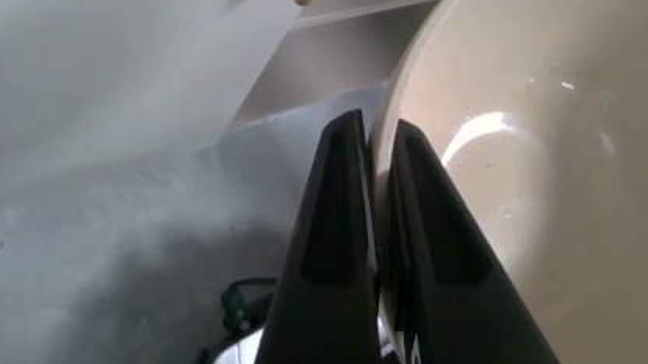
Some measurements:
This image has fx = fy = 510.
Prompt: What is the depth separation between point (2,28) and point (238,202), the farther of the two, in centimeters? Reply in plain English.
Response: The gap is 57.5 cm.

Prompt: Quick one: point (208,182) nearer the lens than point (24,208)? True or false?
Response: false

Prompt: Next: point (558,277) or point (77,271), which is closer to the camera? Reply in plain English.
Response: Point (558,277), I think.

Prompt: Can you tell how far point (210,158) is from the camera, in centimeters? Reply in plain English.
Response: The depth is 80.2 cm.

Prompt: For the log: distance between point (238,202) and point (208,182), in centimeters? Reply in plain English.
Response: Roughly 5.6 cm in a straight line.

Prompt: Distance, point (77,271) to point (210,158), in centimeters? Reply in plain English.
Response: Roughly 24.3 cm.

